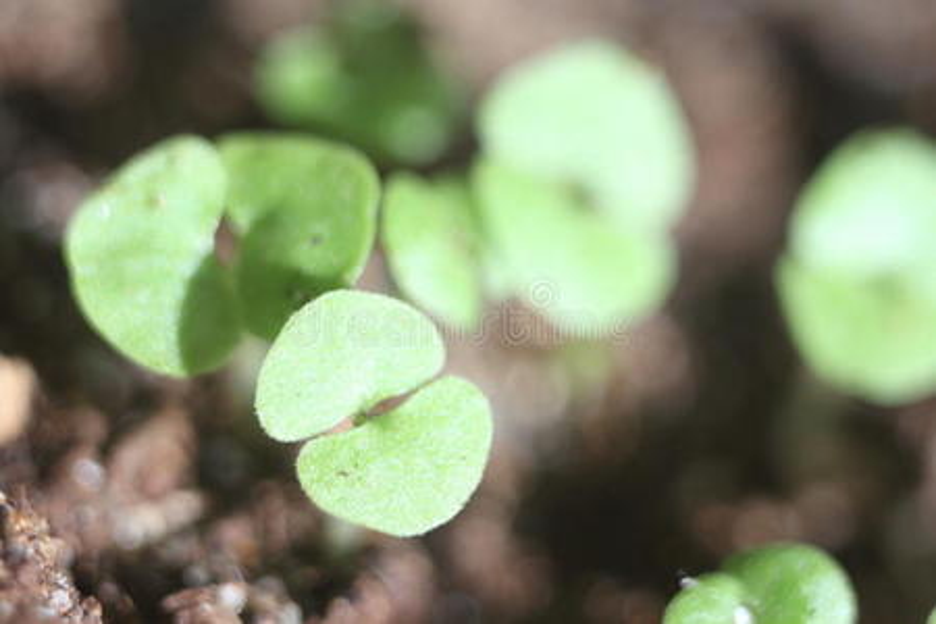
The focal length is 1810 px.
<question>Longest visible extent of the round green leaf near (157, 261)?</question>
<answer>Approx. 1.0 centimeters.</answer>
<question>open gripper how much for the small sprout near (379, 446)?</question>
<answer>Approx. 1.1 centimeters.</answer>
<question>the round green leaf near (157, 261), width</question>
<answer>Approx. 0.7 centimeters.</answer>
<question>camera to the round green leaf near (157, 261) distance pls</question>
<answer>Approx. 8.2 centimeters.</answer>
